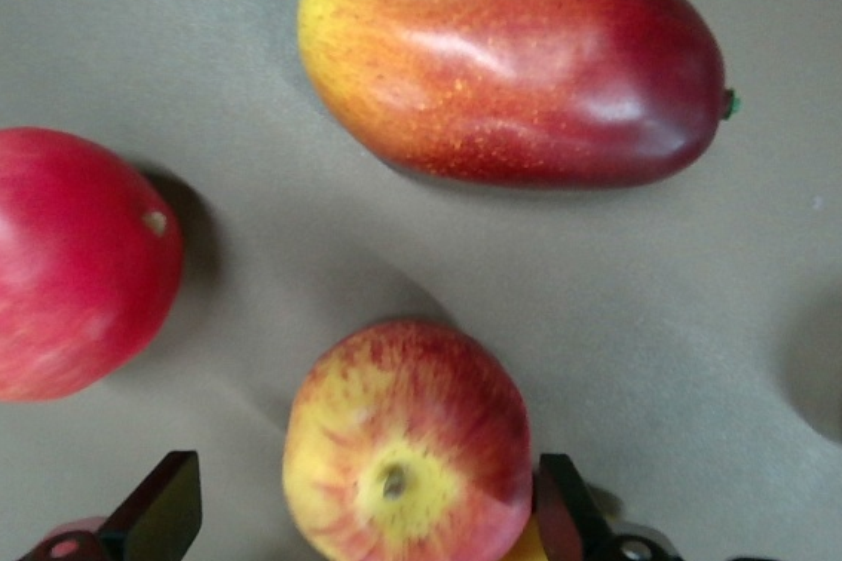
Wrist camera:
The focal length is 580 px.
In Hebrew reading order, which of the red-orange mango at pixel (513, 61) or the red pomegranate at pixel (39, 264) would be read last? the red pomegranate
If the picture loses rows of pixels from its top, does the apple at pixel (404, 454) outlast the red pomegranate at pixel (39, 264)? yes
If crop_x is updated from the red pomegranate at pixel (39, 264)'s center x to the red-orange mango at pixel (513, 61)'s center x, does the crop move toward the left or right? right
